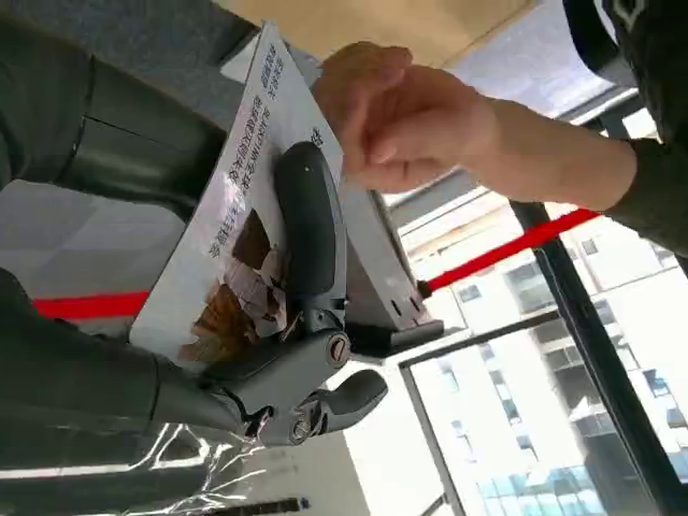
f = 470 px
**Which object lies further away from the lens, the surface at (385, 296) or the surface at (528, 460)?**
surface at (528, 460)

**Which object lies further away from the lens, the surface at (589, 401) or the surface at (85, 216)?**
surface at (589, 401)

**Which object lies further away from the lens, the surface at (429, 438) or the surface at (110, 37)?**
surface at (429, 438)

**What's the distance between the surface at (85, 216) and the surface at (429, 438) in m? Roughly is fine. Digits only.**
2.8

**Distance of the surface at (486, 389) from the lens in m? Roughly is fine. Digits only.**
3.4

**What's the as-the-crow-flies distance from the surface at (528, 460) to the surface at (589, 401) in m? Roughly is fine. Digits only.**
0.6

